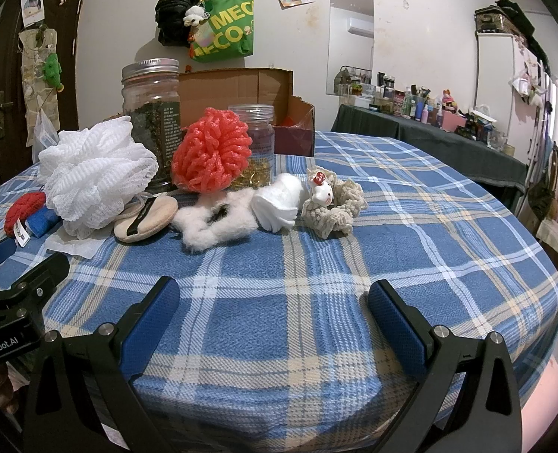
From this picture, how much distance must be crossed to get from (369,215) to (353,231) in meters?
0.03

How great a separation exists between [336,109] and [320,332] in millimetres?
1424

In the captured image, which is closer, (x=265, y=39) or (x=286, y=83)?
(x=286, y=83)

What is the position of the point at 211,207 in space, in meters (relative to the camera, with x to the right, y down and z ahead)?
(-0.049, -0.014, 0.160)

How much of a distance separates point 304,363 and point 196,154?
0.447 feet

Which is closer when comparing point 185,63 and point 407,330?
point 407,330

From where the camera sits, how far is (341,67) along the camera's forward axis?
109.6cm

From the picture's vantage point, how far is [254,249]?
0.14 metres

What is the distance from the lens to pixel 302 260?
131 mm

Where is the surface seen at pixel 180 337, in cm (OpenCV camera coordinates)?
(-4.1, 4.8, 8.4)

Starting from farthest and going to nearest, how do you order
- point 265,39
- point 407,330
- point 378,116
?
point 265,39 → point 378,116 → point 407,330

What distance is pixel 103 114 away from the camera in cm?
109.5

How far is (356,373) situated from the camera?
7.3cm

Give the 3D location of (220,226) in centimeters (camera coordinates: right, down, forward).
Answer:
(-3.6, 0.0, 13.9)

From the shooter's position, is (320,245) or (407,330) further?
(320,245)

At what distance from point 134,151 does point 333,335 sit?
16.8 cm

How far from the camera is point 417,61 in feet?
3.41

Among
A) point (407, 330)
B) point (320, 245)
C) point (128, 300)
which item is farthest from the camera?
point (320, 245)

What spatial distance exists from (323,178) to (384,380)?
125 millimetres

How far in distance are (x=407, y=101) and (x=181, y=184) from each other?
1.42 metres

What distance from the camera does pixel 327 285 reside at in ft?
0.38

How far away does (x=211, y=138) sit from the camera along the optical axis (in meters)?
0.14

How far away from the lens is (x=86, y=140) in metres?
0.11
